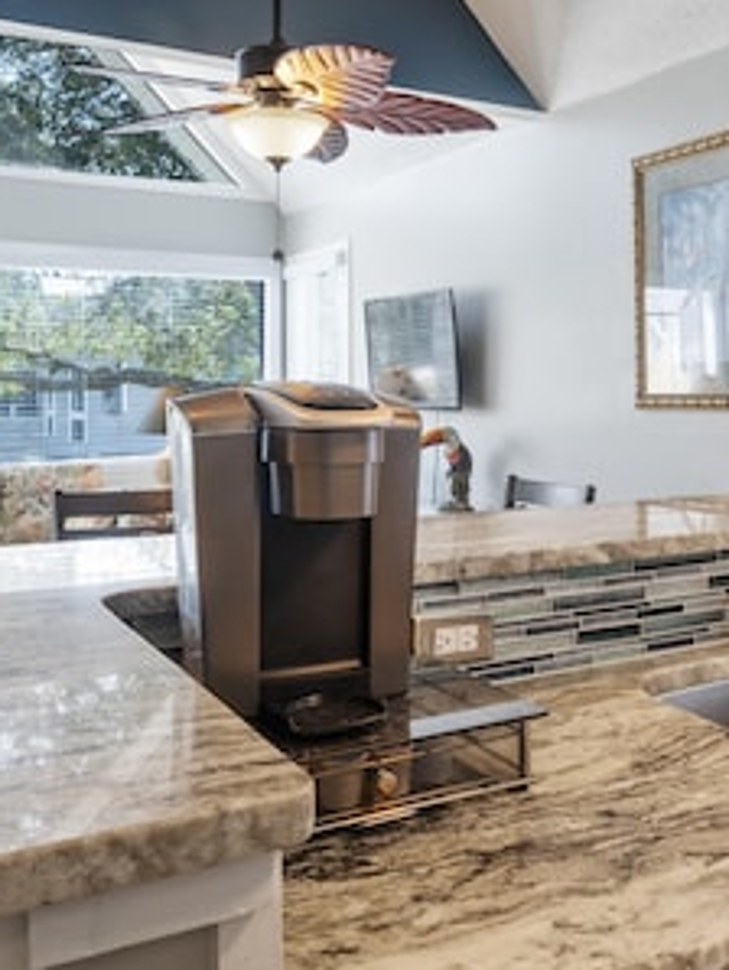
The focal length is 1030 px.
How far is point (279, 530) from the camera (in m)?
1.017
